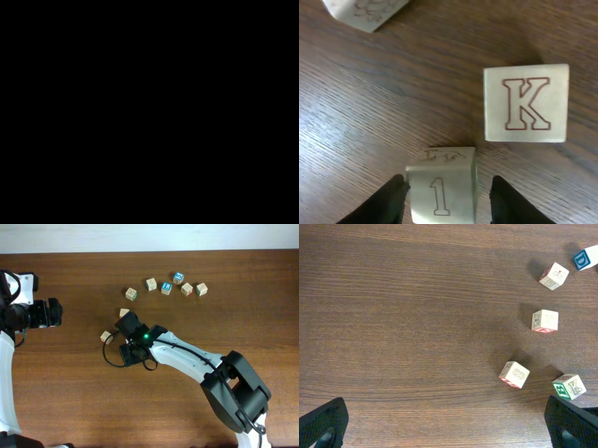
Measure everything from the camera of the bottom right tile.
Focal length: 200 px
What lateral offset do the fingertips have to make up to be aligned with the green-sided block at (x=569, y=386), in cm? right 19.2 centimeters
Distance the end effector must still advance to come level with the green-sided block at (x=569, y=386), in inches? about 7.0 inches
